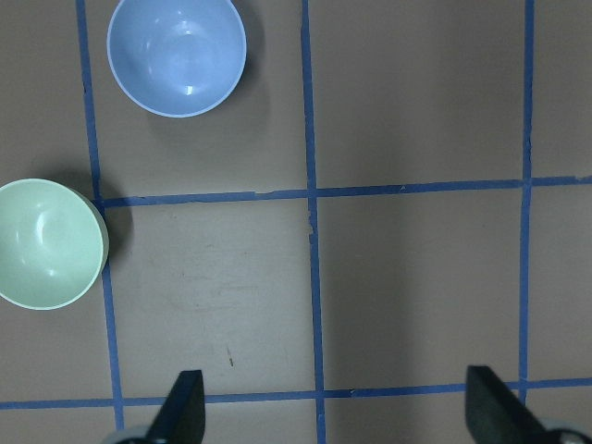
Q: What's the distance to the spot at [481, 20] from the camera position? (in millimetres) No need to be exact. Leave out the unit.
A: 462
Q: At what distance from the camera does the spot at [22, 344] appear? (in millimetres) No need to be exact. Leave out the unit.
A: 507
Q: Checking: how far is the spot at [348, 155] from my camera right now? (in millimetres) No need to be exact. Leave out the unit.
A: 479
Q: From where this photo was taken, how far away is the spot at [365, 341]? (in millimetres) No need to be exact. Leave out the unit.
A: 503
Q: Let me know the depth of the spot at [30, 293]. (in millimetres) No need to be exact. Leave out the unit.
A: 460
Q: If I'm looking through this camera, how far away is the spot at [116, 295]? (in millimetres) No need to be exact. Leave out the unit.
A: 500
